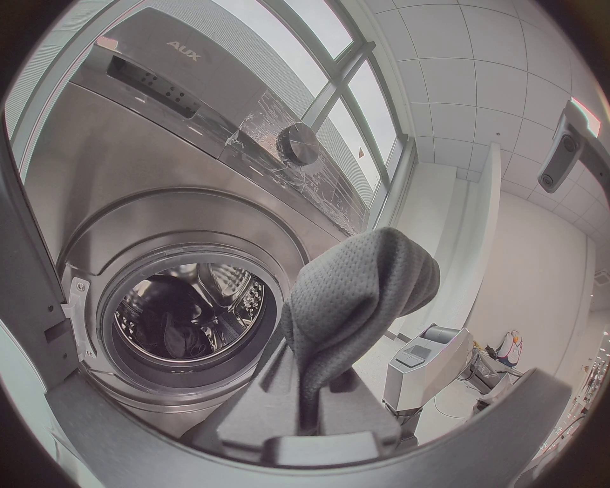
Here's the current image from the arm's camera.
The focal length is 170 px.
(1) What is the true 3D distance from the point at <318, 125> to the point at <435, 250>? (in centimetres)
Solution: 223.8 cm.
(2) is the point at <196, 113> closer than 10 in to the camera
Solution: Yes.
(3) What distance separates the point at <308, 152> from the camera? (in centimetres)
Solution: 20.6 cm.
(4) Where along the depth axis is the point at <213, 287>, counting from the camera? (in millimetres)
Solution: 502 mm.
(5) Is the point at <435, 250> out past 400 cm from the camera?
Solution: No.
